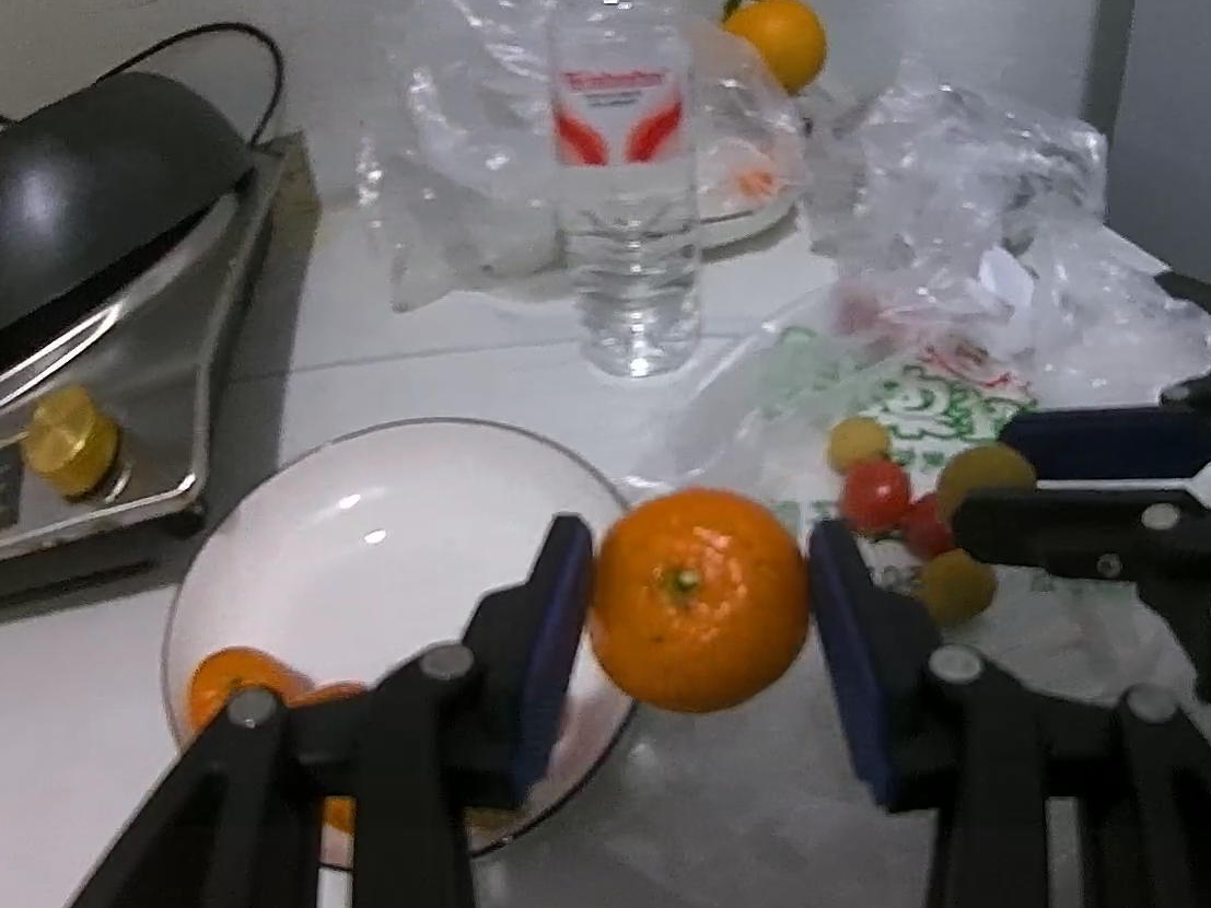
Q1. If the yellow fruit at (788, 35) and the tomato at (878, 490) swapped places, would the yellow fruit at (788, 35) end up closer to the camera than it is now?
A1. yes

Q2. Compared with the left side of the image, does the right side show more or less of the white plate at (369, 549)?
A2. less

